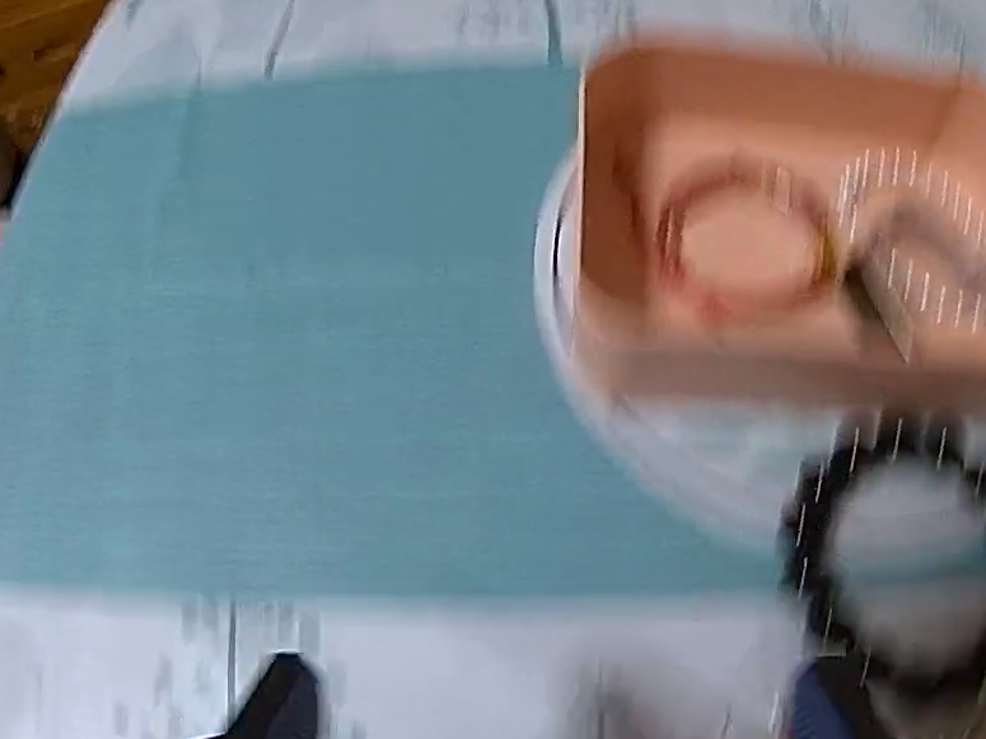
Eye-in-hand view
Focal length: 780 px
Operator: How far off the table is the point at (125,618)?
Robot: 0.0 centimeters
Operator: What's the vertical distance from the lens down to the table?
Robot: 21.0 centimeters
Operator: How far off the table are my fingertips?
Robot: 7.6 centimeters
